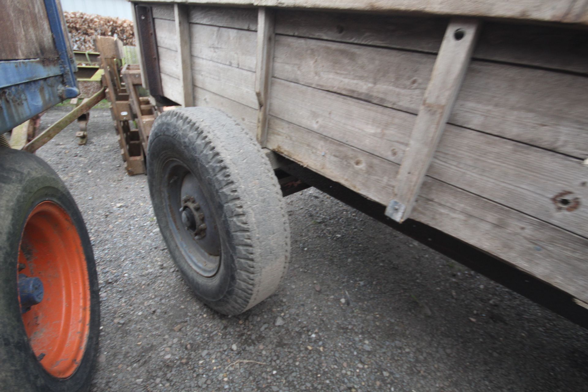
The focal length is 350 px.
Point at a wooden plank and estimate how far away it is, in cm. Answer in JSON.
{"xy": [433, 113], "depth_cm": 79.8}
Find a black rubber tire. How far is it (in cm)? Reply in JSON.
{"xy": [230, 203], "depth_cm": 105.4}
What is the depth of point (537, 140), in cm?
71.8
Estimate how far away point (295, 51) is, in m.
1.106
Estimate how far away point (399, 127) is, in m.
0.898
